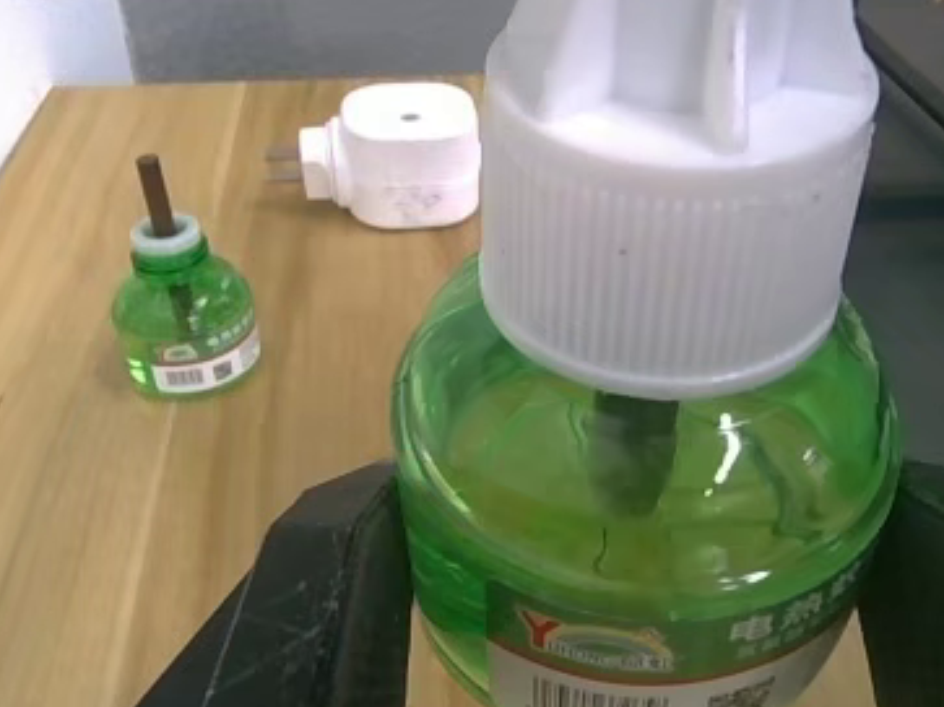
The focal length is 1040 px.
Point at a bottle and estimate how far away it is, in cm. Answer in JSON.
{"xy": [185, 318], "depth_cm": 31.2}
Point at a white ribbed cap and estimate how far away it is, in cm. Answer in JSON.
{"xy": [682, 79], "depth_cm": 6.1}
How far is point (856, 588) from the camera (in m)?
0.08
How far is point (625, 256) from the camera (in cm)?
6.4
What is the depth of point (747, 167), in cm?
6.0
